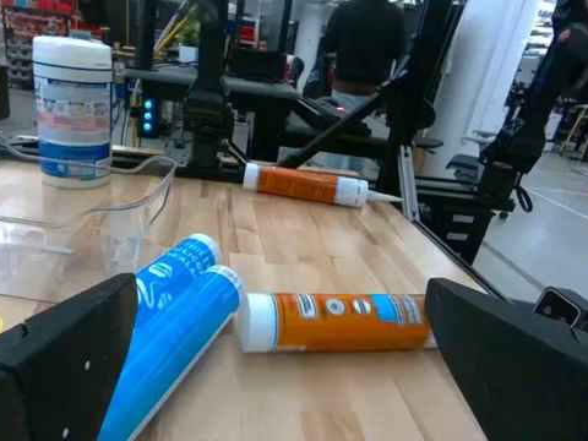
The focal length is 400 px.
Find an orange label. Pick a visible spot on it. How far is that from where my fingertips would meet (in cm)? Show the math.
Where the fingertips would meet: at (287, 294), depth ≈ 11.0 cm
Orange label: at (327, 322), depth ≈ 31.9 cm
Ahead = object depth - fingertip depth = 31.9 - 11.0 = 20.9 cm
Right of the fingertips ≈ 5.2 cm
Down from the fingertips ≈ 6.0 cm
Straight-line distance = √(ahead² + right² + down²) = √(20.9² + 5.2² + 6.0²) = 22.4 cm
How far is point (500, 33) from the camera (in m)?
3.29
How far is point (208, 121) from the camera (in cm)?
71.2
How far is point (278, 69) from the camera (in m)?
1.19
